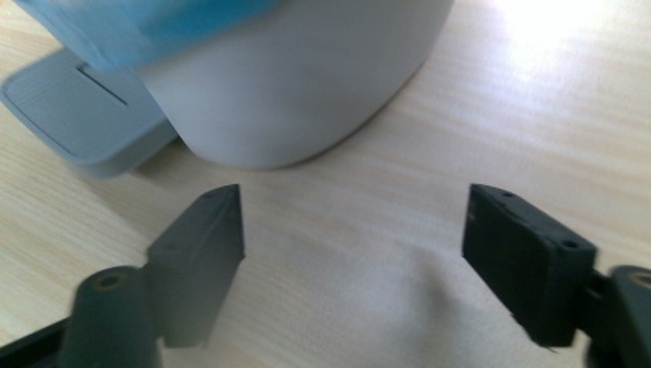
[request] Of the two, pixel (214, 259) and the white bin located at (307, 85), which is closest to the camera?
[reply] pixel (214, 259)
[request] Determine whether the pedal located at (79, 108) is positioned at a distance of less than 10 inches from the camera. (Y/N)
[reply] Y
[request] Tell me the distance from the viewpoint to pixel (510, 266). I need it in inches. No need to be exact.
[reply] 3 inches
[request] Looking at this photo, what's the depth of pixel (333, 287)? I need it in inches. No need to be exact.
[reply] 5 inches
